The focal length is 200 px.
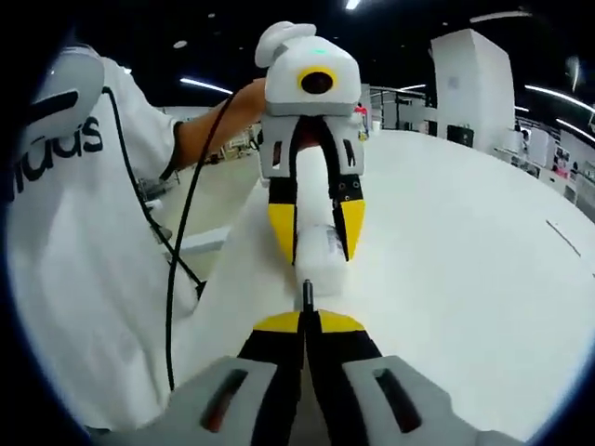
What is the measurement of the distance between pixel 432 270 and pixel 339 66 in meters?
0.182

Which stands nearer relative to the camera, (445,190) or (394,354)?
(394,354)

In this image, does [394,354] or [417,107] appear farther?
[417,107]

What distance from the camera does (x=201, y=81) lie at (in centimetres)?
332.7

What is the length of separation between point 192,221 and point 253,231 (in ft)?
6.562

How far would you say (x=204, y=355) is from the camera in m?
0.102

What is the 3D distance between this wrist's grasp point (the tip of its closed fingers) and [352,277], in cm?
4.3

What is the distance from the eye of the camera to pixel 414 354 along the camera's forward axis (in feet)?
0.299

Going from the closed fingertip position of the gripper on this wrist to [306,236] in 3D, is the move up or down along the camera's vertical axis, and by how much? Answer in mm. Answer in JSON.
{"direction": "up", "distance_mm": 47}

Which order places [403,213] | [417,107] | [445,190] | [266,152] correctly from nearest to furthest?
[266,152] < [403,213] < [445,190] < [417,107]

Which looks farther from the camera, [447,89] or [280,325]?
[447,89]

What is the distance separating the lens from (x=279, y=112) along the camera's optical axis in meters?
0.146

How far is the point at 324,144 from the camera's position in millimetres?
182

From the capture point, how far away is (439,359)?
8.2 centimetres

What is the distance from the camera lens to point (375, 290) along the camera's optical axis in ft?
0.473

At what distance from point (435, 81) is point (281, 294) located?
4.055 metres

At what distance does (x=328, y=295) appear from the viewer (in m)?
0.146

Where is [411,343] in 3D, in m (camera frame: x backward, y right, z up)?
(-0.098, 0.067, -0.076)

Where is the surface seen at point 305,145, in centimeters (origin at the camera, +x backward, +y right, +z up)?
(-19.2, -0.3, 8.4)

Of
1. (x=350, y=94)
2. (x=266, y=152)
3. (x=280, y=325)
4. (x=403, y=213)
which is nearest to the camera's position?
(x=280, y=325)

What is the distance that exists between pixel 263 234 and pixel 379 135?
1.196 metres

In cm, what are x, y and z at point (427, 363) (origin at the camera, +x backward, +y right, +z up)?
(-8.2, 7.4, -8.5)

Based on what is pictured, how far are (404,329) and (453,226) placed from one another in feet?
0.555

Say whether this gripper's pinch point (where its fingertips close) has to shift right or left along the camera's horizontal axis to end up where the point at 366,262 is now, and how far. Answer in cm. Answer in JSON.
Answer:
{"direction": "right", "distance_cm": 4.2}

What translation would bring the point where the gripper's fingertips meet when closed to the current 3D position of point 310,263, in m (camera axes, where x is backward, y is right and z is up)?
(-0.008, -0.009, 0.029)

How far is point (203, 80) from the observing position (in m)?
3.330

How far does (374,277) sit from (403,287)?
27 millimetres
